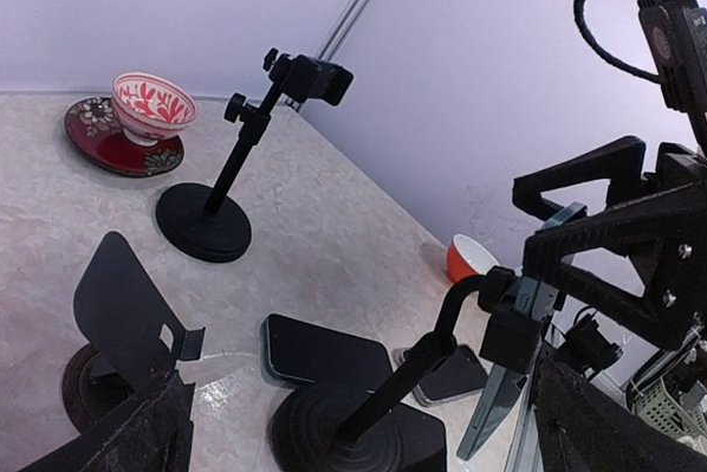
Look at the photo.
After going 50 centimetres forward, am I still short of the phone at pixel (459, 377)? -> No.
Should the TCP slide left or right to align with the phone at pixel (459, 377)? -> Right.
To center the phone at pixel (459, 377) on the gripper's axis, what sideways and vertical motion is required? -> Right: 12.5 centimetres, down: 32.6 centimetres.
